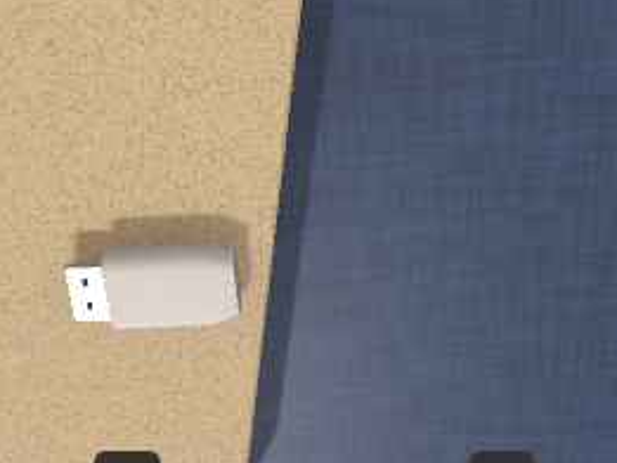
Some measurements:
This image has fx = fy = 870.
For point (450, 277) and the box at (72, 128), which is farther from the camera? point (450, 277)
What distance is the plug at (157, 287) from the camera at? No need to be exact. 20cm
If I drew a straight line from the plug at (157, 287) to the box at (72, 128), how long would it be? No need to be exact. 4cm
